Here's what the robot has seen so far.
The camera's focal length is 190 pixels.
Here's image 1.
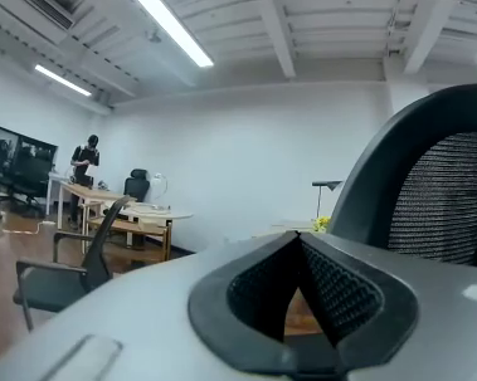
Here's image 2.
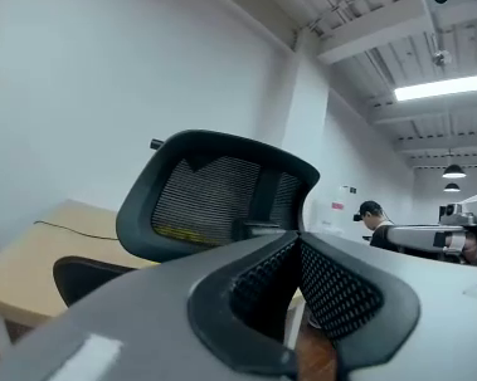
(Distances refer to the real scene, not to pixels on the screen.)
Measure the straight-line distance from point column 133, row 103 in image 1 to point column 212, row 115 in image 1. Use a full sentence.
The distance of point column 133, row 103 in image 1 from point column 212, row 115 in image 1 is about 2.13 m.
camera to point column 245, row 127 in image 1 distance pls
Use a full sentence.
Point column 245, row 127 in image 1 appears at a camera distance of 2.50 m.
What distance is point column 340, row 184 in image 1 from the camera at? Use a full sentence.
Seen from the camera, point column 340, row 184 in image 1 lies at a depth of 1.45 m.
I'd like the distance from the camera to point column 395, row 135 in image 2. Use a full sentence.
The distance from the camera to point column 395, row 135 in image 2 is 3.10 m.
